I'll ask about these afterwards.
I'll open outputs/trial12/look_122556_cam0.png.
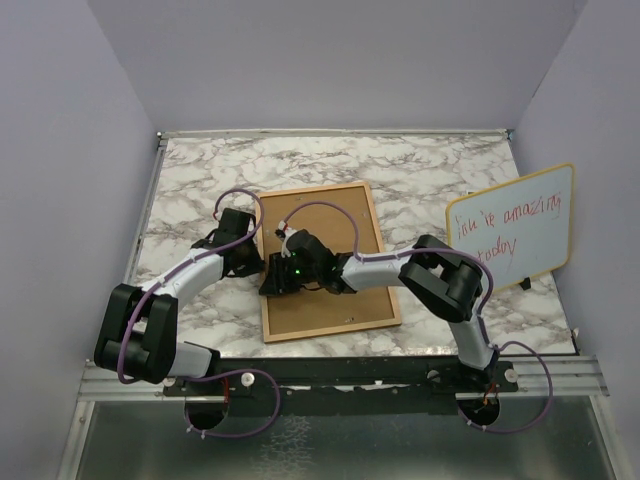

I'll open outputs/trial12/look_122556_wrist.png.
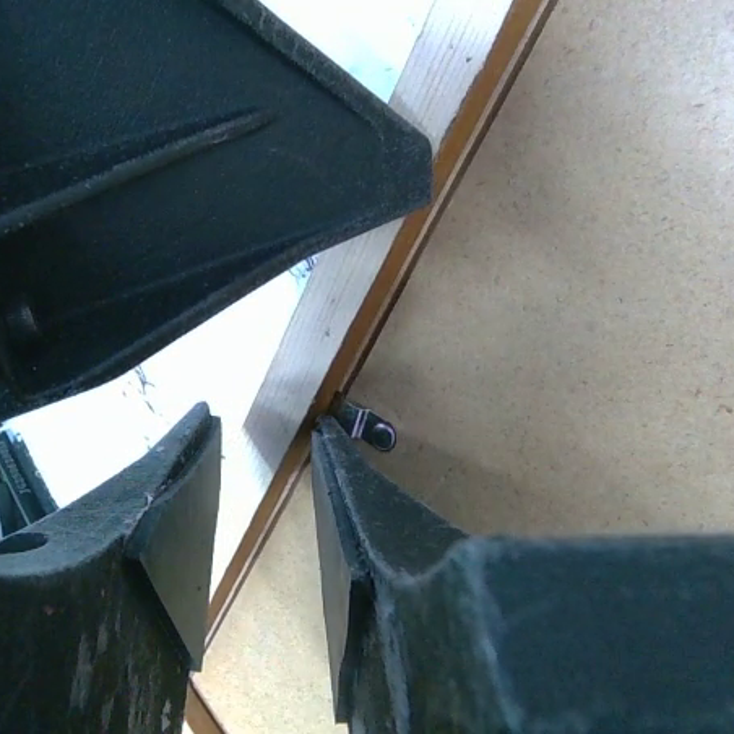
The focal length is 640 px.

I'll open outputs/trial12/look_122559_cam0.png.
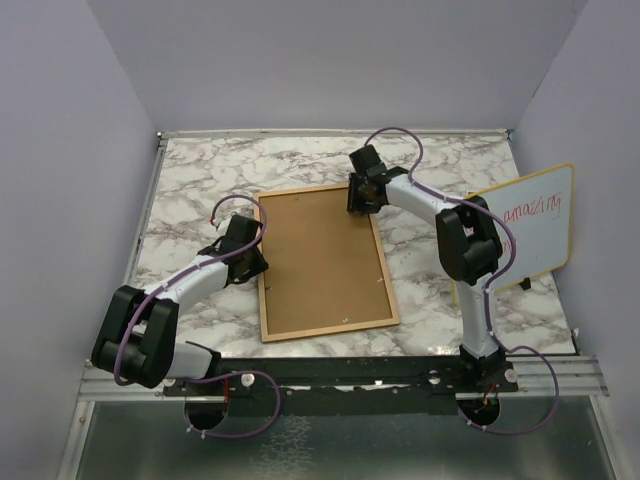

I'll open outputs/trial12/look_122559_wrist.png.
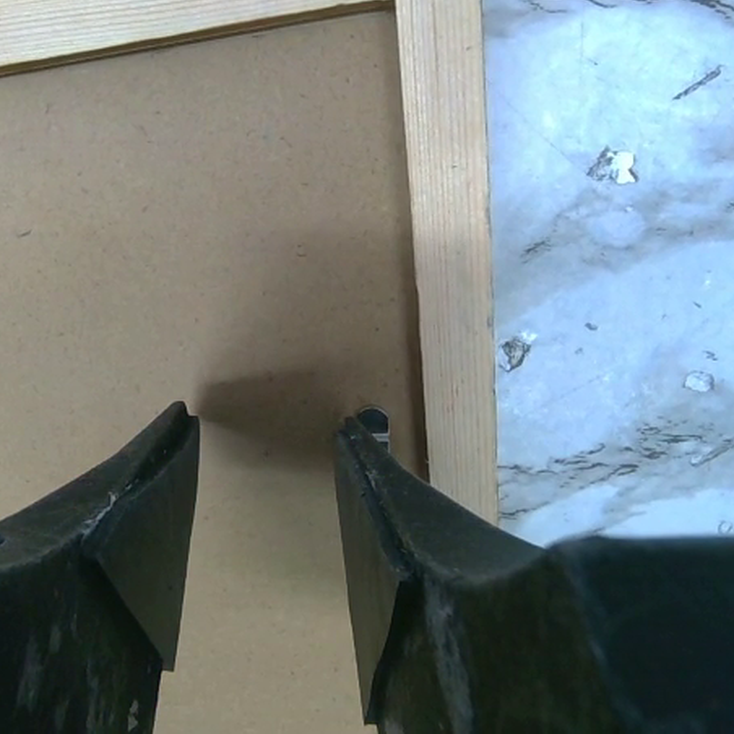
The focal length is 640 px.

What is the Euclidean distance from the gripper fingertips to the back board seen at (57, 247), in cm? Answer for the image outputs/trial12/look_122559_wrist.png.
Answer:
The Euclidean distance from the gripper fingertips to the back board seen at (57, 247) is 6.6 cm.
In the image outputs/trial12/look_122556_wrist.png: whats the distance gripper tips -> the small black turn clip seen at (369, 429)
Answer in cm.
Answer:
The Euclidean distance from the gripper fingertips to the small black turn clip seen at (369, 429) is 2.5 cm.
